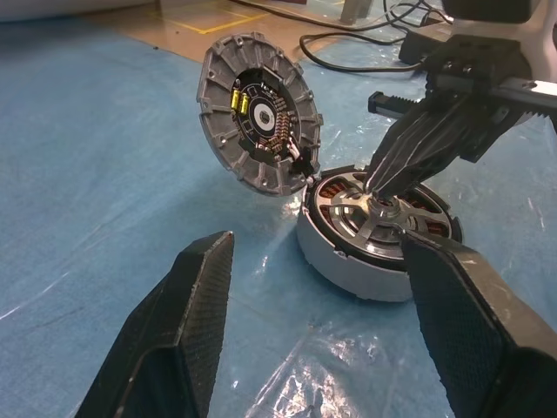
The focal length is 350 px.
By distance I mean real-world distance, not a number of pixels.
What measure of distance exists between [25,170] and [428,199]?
0.907ft

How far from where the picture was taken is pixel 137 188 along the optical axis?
0.780 ft

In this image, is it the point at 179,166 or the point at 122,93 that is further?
the point at 122,93

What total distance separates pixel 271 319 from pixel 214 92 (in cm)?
12.0

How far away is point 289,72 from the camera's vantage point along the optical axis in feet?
0.716

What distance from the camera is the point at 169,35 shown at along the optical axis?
50.5 cm

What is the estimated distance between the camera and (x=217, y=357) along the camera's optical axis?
0.084 meters

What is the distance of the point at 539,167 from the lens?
34.7cm

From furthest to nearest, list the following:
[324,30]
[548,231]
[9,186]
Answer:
[324,30], [548,231], [9,186]

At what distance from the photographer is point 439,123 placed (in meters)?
0.167

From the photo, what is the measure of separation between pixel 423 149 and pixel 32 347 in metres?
0.200

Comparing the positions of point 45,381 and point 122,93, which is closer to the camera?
point 45,381

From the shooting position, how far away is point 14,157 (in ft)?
0.806

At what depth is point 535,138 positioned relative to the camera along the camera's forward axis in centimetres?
40.1

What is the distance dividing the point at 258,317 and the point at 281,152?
9.8 centimetres

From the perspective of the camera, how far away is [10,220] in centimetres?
20.1

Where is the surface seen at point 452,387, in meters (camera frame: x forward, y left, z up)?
(0.074, -0.038, -0.039)

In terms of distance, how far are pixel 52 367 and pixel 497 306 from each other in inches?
6.55

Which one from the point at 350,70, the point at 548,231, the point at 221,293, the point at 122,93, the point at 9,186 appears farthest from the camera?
the point at 350,70

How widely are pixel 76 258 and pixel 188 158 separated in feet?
0.386

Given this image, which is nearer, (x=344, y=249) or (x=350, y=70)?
(x=344, y=249)

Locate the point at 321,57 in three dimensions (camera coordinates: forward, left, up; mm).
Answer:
(526, -66, 240)

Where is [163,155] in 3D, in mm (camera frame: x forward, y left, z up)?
(272, 93, 45)
